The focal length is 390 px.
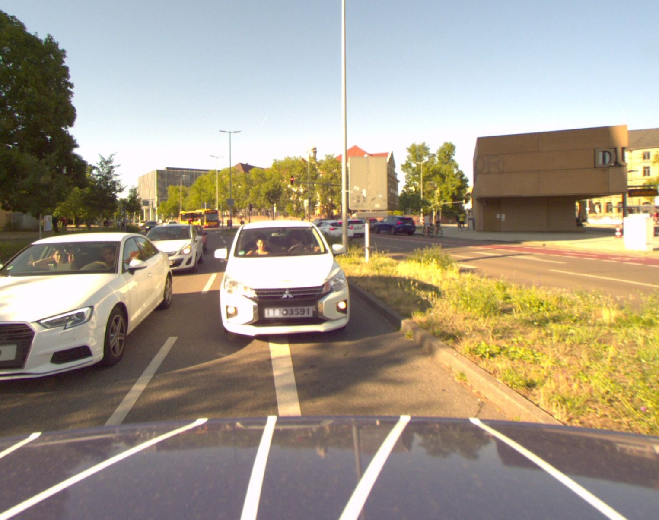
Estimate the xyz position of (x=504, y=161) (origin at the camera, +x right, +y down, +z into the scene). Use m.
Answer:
(13.00, -7.62, 31.60)

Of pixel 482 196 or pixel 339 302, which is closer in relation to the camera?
pixel 339 302

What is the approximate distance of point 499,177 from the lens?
3184 centimetres

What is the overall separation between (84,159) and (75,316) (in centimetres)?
3644

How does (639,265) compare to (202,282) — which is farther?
(639,265)

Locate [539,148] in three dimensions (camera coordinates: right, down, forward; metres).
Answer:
(15.12, -8.36, 30.90)

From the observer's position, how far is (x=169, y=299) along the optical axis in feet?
22.5

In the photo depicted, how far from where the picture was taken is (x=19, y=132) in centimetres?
2413

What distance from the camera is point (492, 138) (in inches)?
1247

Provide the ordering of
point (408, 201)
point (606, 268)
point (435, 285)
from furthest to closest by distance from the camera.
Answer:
point (408, 201), point (606, 268), point (435, 285)

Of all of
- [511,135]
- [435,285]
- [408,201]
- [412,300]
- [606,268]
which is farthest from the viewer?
[408,201]

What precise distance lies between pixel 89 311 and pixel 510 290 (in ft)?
25.6

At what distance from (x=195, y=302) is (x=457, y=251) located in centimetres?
1395

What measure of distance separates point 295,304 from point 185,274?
7949mm

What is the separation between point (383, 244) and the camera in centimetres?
2376

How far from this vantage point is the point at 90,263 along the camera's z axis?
603cm

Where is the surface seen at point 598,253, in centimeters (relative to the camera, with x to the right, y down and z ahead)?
(1047, -37, 1753)

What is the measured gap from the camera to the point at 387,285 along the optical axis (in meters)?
8.94

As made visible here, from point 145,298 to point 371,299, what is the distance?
13.0ft

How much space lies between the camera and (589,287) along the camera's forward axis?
9.93m

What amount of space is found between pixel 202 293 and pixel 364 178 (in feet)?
19.8

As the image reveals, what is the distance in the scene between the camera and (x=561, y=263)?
14.2 meters

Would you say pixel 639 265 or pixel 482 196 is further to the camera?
pixel 482 196
